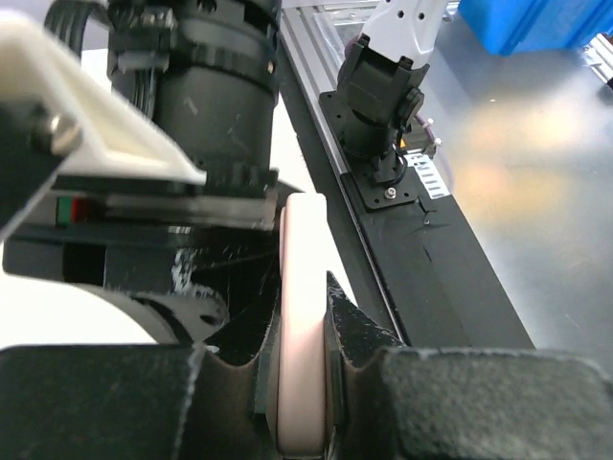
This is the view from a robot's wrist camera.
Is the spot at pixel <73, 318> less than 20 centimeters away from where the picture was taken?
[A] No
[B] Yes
[A]
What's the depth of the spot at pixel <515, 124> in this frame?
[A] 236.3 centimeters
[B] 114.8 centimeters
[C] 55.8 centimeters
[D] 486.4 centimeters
[C]
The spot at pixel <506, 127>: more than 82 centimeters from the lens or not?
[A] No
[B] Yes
[A]
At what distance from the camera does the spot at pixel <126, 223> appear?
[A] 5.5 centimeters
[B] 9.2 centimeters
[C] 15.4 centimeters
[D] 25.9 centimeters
[B]
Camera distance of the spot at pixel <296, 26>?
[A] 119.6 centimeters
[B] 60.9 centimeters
[B]
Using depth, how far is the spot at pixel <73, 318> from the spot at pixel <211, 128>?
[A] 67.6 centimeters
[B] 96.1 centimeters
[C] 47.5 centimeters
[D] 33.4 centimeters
[D]
